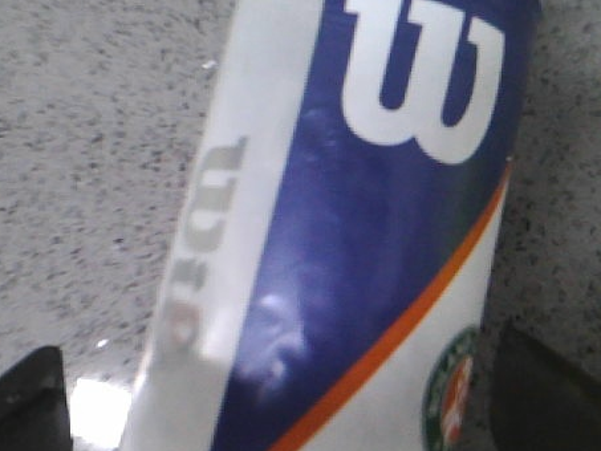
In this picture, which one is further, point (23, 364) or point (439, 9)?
point (439, 9)

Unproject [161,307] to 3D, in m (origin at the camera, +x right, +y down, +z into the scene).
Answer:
(-0.030, 0.017, 0.139)

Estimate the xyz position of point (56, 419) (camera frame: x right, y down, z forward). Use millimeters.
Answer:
(-40, 32, 106)

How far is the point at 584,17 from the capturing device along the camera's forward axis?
0.194m

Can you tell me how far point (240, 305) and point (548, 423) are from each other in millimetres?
55

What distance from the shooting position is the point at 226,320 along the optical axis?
0.406 ft

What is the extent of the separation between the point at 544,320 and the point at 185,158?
116 millimetres

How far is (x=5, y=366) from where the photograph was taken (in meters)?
0.207

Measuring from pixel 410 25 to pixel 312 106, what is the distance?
25mm

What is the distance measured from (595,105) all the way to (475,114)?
74 millimetres

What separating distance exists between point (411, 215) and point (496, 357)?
0.030 m

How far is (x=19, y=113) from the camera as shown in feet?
0.724

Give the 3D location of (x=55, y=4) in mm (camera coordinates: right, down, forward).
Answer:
(-86, -78, 225)

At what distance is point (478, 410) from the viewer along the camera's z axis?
18.2cm

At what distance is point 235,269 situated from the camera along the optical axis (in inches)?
4.95

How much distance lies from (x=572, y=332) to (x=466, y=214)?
70 mm

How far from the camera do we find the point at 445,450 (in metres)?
0.132

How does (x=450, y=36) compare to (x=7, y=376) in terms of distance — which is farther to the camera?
(x=450, y=36)

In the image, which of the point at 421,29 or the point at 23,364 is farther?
the point at 421,29

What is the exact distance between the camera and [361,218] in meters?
0.124

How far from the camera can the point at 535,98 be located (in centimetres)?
19.3

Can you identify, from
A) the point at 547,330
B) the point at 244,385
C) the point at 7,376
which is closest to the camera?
the point at 7,376

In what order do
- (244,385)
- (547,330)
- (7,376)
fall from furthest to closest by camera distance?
(547,330) > (244,385) > (7,376)
